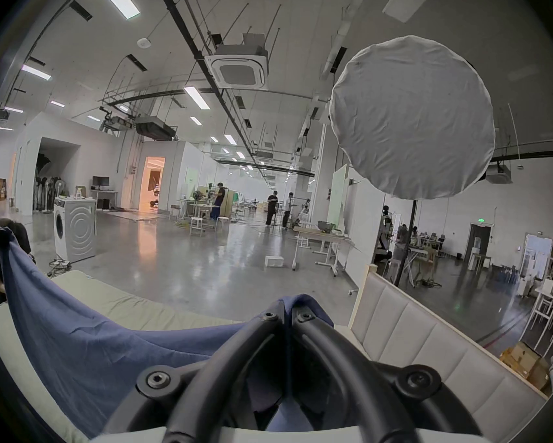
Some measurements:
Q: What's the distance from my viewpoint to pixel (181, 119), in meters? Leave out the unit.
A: 6.049
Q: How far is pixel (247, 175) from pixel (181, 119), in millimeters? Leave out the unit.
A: 3625
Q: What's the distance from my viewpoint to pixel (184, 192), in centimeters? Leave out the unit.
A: 659.5
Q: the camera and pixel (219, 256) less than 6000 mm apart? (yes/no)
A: yes
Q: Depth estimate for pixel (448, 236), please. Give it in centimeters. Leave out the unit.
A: 562.1
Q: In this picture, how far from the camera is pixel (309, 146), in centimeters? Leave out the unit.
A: 665.4
